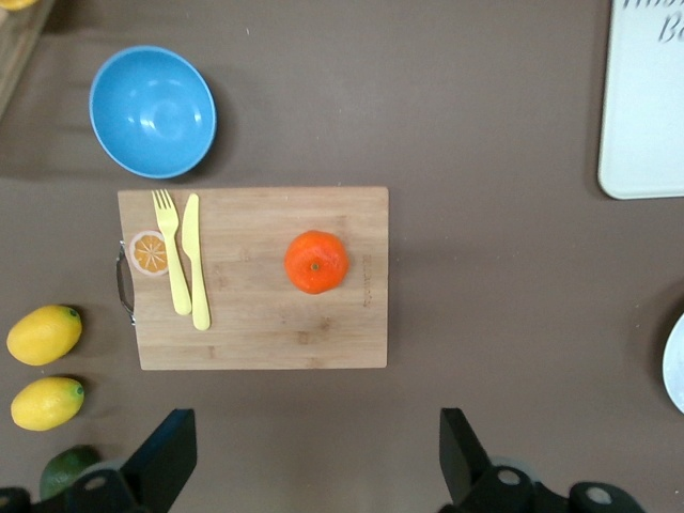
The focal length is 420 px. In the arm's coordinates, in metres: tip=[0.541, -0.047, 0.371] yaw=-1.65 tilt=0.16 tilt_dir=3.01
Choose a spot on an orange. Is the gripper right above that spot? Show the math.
Orange: pixel (317, 263)
Spot straight below the gripper: (338, 247)
Error right in the image ≈ -0.023 m
Error up in the image ≈ -0.015 m
Image right, in the arm's axes = (cos(yaw), sin(yaw)) = (cos(-1.65), sin(-1.65)) = (-0.079, -0.997)
Image up, in the arm's axes = (-sin(yaw), cos(yaw)) = (0.997, -0.079)
Move = error right × image right + error up × image up = -0.023 × (-0.079, -0.997) + (-0.015) × (0.997, -0.079) = (-0.013, 0.024) m
Goal = tip + move = (0.541, -0.047) + (-0.013, 0.024) = (0.528, -0.023) m
Length of the move = √((-0.013)² + 0.024²) = 0.027 m
Lined up (within 0.02 m)? 0.027 ≥ 0.02, so no
